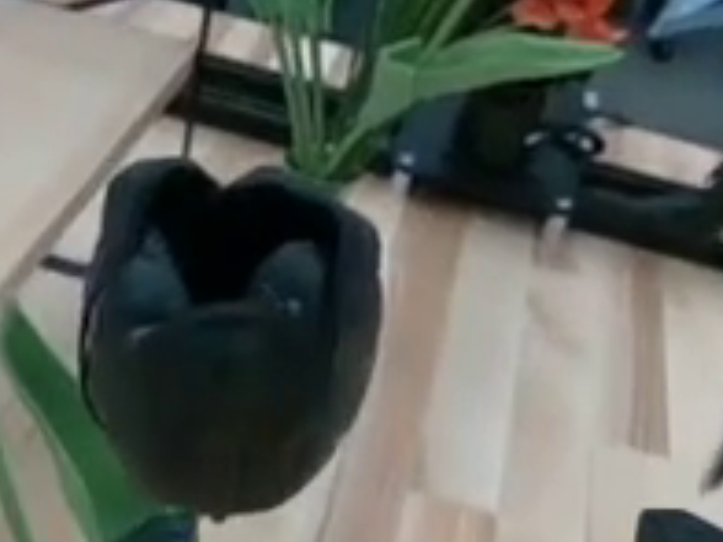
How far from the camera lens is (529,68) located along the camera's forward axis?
17.28 inches

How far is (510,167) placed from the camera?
0.81 meters

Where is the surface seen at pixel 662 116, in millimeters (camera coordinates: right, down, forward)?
(727, -372, 2961)

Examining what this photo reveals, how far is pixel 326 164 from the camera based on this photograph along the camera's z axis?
0.54 meters

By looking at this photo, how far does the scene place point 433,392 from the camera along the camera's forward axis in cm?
63.5

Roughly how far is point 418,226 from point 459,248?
3.1 centimetres

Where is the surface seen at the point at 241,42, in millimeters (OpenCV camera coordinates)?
(-93, -175, 932)

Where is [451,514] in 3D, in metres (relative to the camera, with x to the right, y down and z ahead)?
(0.042, 0.116, 0.562)

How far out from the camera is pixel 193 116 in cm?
82.4

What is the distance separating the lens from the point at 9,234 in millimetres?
416

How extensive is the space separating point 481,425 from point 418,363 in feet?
0.17

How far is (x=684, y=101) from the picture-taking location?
307.4 cm

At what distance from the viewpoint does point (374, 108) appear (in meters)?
0.49

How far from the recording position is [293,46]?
1.657 ft
